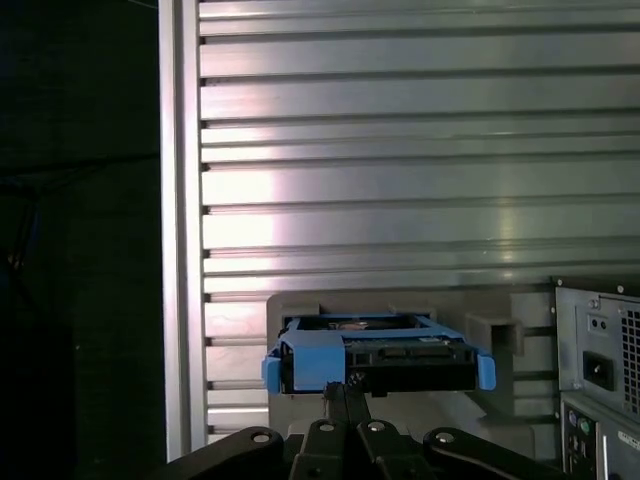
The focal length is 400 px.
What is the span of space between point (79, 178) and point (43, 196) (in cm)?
12.6

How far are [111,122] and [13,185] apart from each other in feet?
1.06

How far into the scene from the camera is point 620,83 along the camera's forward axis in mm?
360

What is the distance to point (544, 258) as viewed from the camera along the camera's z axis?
357mm

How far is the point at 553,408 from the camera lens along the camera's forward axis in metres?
0.35

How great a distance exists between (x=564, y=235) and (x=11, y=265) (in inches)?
50.41

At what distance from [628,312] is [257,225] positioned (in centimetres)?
29.8

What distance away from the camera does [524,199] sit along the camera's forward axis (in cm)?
35.9

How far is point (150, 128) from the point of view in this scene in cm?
118.9

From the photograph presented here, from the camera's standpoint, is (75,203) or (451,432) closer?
(451,432)

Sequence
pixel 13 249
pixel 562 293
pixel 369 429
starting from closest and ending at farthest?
pixel 369 429
pixel 562 293
pixel 13 249

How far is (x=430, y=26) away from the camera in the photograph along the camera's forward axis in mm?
362

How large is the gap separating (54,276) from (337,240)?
1.16m

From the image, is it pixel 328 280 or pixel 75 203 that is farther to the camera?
pixel 75 203

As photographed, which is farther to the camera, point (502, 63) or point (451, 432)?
point (502, 63)

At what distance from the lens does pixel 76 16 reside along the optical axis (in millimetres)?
1212

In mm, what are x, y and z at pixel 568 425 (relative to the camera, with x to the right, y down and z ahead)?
(212, 154, 333)

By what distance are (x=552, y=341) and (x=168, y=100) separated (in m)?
0.41

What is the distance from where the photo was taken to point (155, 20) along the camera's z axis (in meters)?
1.21

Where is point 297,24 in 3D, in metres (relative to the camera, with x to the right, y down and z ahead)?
(-0.021, -0.203, 0.363)

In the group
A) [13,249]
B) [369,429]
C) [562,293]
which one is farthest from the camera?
[13,249]

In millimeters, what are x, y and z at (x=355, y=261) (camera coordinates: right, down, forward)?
(32, 15, 359)

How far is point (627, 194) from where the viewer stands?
1.177 ft
